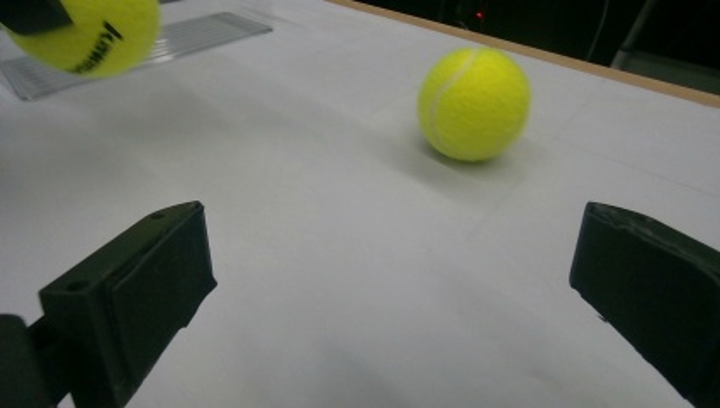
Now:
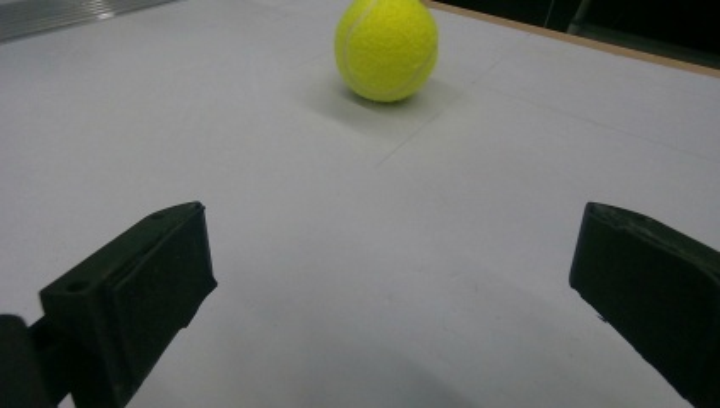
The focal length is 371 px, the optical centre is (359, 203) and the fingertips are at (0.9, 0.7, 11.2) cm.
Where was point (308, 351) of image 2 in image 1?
out of view
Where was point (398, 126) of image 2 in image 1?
[483, 189]
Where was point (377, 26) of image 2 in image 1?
[472, 89]
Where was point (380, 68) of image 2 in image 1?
[472, 132]
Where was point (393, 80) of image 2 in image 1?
[483, 143]
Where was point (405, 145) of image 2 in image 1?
[492, 213]
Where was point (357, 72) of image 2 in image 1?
[444, 133]
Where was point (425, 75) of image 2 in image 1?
[515, 137]
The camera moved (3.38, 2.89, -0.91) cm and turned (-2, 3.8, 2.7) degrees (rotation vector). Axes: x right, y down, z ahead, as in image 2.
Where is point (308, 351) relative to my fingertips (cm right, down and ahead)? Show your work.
Same point in image 1: out of view, so can't triangulate
Depth ≈ 12.5 cm
Right of the camera = (x − centre x) × depth / focal length = (308 − 359) × 12.5 / 371 = -1.7 cm
Down from the camera = (y − centre y) × depth / focal length = (351 − 203) × 12.5 / 371 = 5.0 cm
Offset = (right, down, depth) − fingertips = (-1.7, 5.0, 12.5) − (0.9, 0.7, 11.2) = (-2.6, 4.3, 1.3) cm
Between the fingers? no
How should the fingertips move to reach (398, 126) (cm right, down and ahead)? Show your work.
Same point in image 1: (483, 189)
Lens distortion: small
Without the rotation = (483, 189) rotated by (2, -3.8, -2.7) degrees = (455, 171)
Parallax in x = 455 − 398 = 57 px
Pixels from centre = 455 − 359 = 96 px
Depth = (focal length × move right − pixels from centre × move ahead) / parallax = (371 × 3.38 − 96 × (-0.91)) / 57 = (1253.98 − (-87.36)) / 57 = 1341.34 / 57 = 23.5 cm
Right of the camera = (x − centre x) × depth / focal length = (398 − 359) × 23.5 / 371 = 2.5 cm
Down from the camera = (y − centre y) × depth / focal length = (126 − 203) × 23.5 / 371 = -4.9 cm
Offset = (right, down, depth) − fingertips = (2.5, -4.9, 23.5) − (0.9, 0.7, 11.2) = (1.6, -5.6, 12.3) cm
Between the fingers? no
